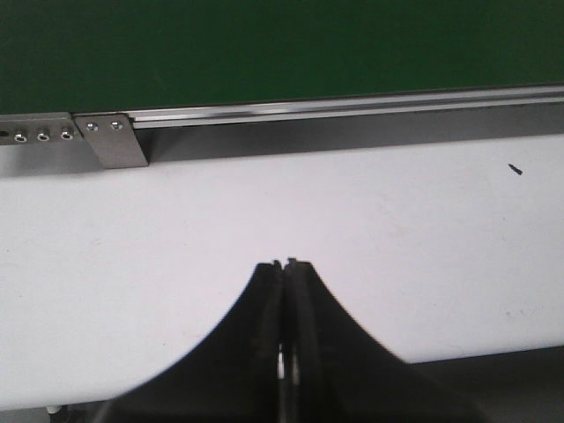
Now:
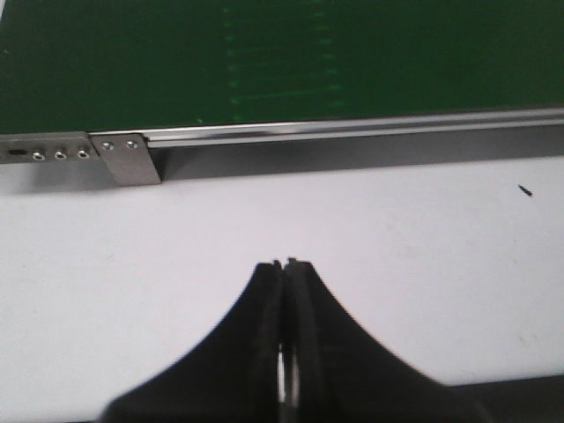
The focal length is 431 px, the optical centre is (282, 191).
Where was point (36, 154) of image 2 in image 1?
[18, 136]
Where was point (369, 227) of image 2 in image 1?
[361, 208]
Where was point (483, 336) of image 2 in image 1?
[473, 313]
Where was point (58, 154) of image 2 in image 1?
[41, 136]
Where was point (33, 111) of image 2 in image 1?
[12, 91]
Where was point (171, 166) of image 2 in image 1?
[158, 148]
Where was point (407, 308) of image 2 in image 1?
[399, 288]
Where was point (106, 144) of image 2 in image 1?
[90, 125]
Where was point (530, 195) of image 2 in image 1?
[520, 173]
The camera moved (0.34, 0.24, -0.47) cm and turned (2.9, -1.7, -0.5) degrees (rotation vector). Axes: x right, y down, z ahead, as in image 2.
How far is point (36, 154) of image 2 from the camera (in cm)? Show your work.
Match in image 1: (18, 136)
Lens distortion: small
With the camera's turn undone = (18, 136) rotated by (-2.9, 1.7, 0.5) degrees = (37, 157)
Parallax in y = 157 - 154 = 3 px, too small to triangulate
Estimated depth ≈ 28.7 cm
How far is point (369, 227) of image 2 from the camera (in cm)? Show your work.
Match in image 1: (361, 208)
Lens distortion: small
With the camera's turn undone = (361, 208) rotated by (-2.9, 1.7, 0.5) degrees = (374, 231)
Parallax in x = 374 - 369 = 5 px, too small to triangulate
Estimated depth ≈ 34.1 cm
